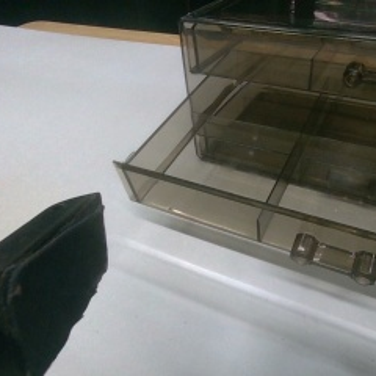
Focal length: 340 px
Could you estimate how far pixel column 190, row 76 is from the camera?
[A] 22.0 cm [B] 97.2 cm [C] 59.2 cm [D] 36.1 cm
Answer: A
At what distance from the camera does pixel column 275, row 303 appear?
[A] 32.2 cm [B] 16.9 cm [C] 116.0 cm [D] 61.1 cm
Answer: B
Quick one: depth of pixel column 326, row 66?
[A] 55.3 cm [B] 30.7 cm [C] 99.6 cm [D] 17.1 cm
Answer: D
how far away is pixel column 348, row 58 from the camera in this shot
[A] 16.3 cm [B] 76.2 cm [C] 35.2 cm [D] 164.8 cm
Answer: A
How far apart, point to point, are pixel column 297, row 30 and pixel column 326, row 66?
[A] 5.2 cm [B] 0.5 cm [C] 2.4 cm [D] 1.1 cm
Answer: C
Estimate how far from the lens pixel column 297, row 30 is.
[A] 1.7 cm [B] 17.0 cm [C] 3.7 cm [D] 7.9 cm
Answer: B
